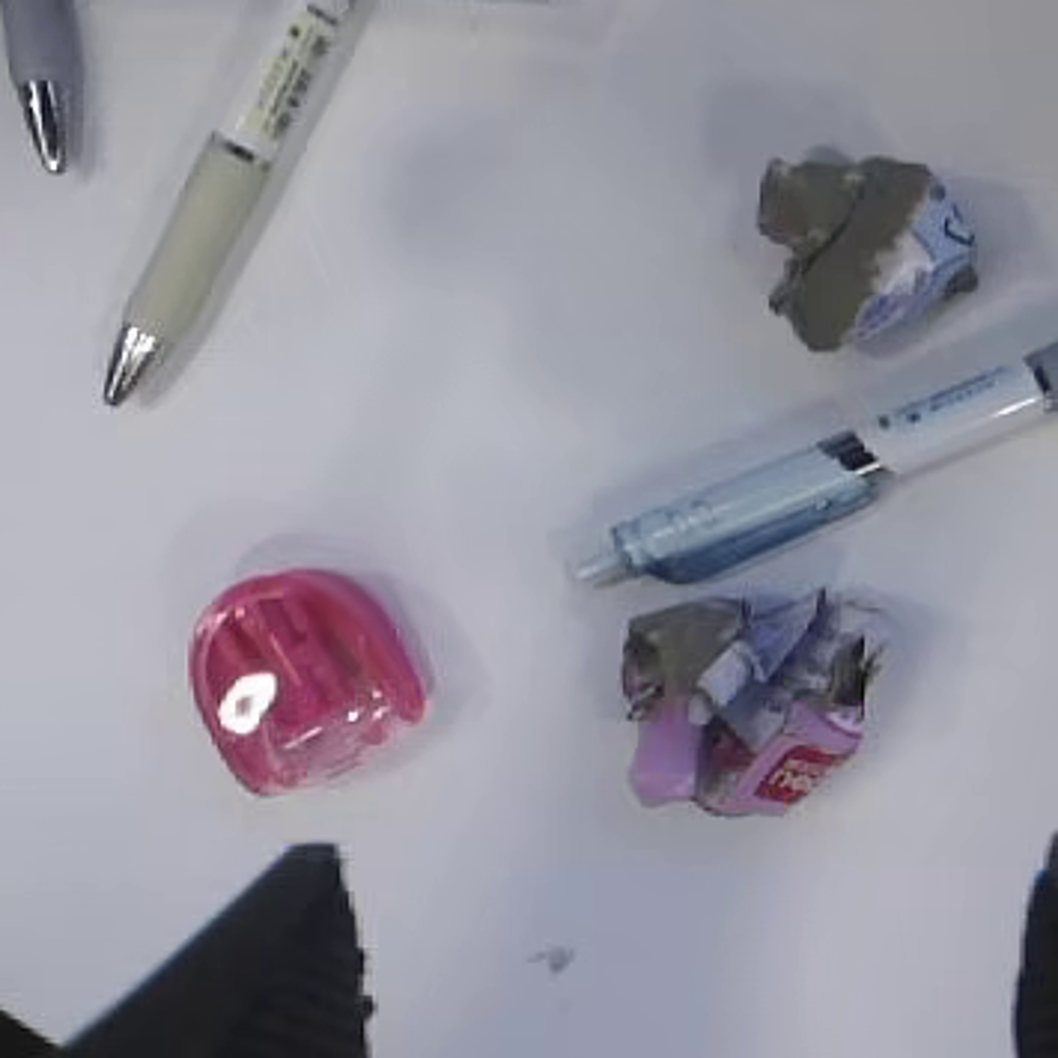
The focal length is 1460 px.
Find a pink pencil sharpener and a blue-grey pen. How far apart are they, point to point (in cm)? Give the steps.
Pink pencil sharpener: at (308, 680), depth ≈ 27.1 cm
Blue-grey pen: at (770, 508), depth ≈ 27.1 cm
Difference in the image plane ≈ 9.2 cm
Depth difference = 27.1 - 27.1 = 0.0 cm
Straight-line distance = √(difference in the image plane² + depth difference²) = √(9.2² + 0.0²) = 9.2 cm
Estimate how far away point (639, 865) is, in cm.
28.8
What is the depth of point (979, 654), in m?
0.280
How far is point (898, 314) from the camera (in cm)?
26.1
